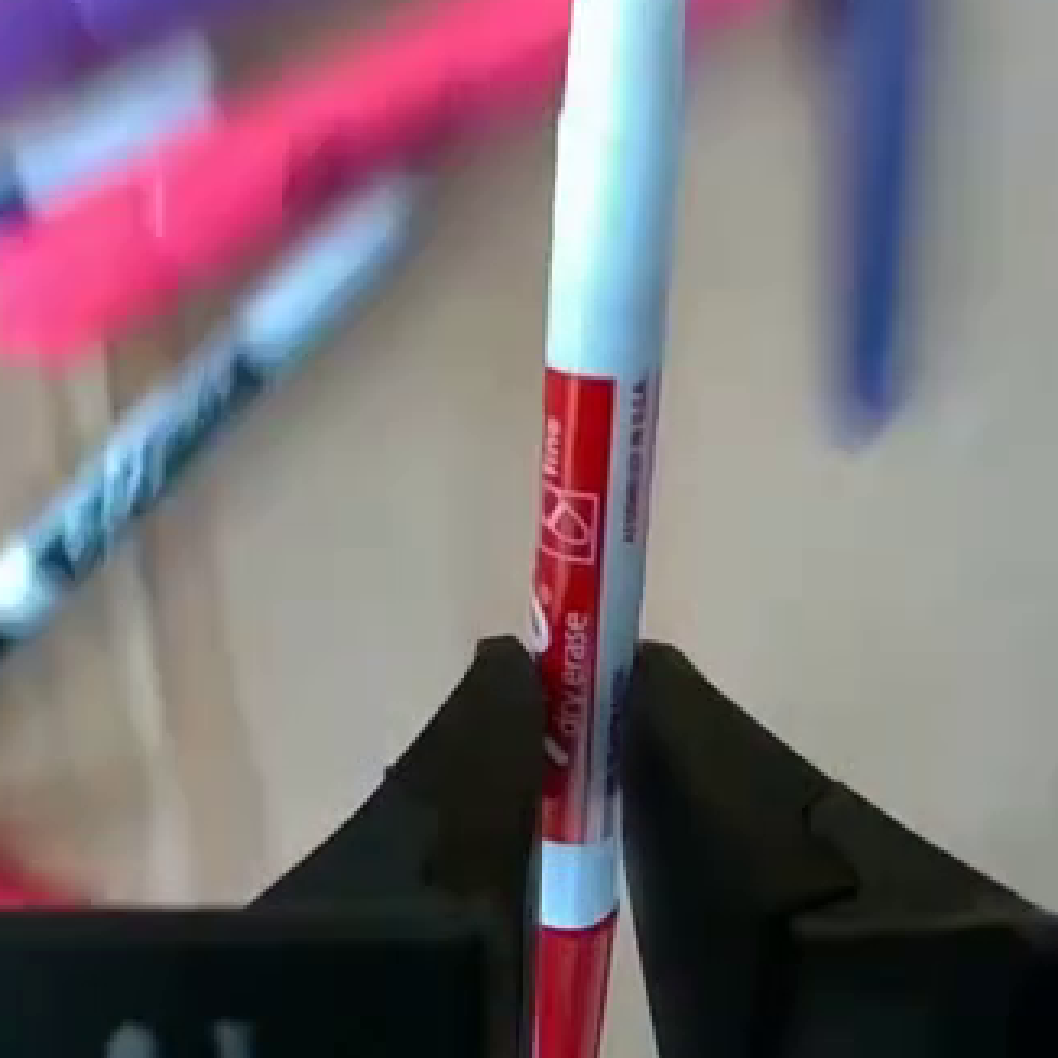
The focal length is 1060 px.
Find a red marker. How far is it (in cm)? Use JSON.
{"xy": [206, 202], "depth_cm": 14.2}
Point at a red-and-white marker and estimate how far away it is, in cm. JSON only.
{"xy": [615, 141], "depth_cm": 7.8}
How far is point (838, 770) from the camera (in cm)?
20.4
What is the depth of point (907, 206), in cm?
16.6
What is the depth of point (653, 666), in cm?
9.8
